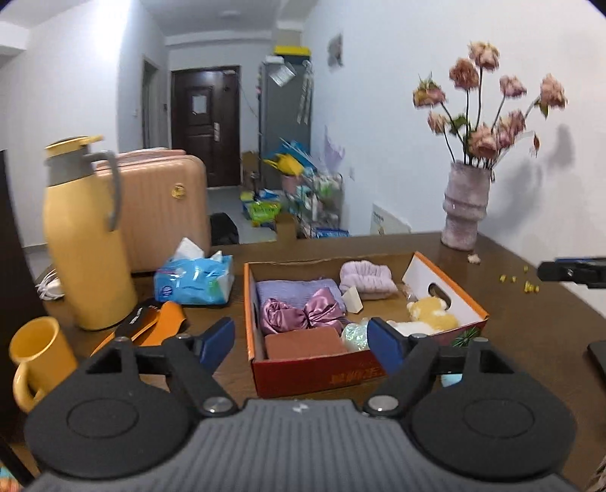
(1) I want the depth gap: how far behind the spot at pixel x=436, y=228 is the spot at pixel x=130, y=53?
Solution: 0.84 meters
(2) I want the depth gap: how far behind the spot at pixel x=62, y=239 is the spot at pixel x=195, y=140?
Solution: 3.92 meters
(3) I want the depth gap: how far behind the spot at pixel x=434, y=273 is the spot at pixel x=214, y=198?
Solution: 3.61 meters
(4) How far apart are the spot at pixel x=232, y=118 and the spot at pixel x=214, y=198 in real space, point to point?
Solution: 1.43 meters
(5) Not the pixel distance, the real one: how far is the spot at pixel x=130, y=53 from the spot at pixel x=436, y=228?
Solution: 3.23 meters
